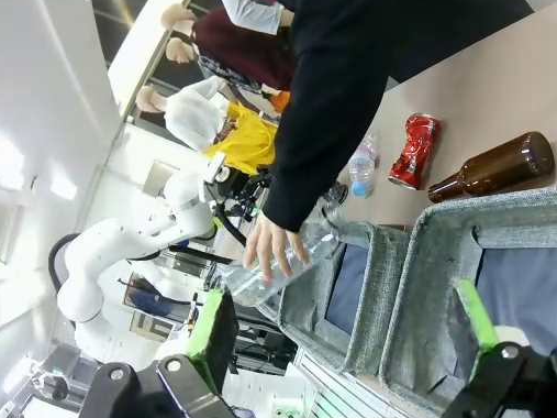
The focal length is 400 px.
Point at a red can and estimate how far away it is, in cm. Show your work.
Location: (421, 125)
Edges: (402, 186), (426, 114)
Apparent size = sqrt((426 - 402)^2 + (186 - 114)^2) = 76 px
Physical size ≈ 12.7 cm
Depth = focal length * physical size / apparent size = 400 * 12.7 / 76 = 66.8 cm
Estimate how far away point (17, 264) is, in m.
2.891
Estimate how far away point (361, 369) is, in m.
0.520
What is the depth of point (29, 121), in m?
2.526
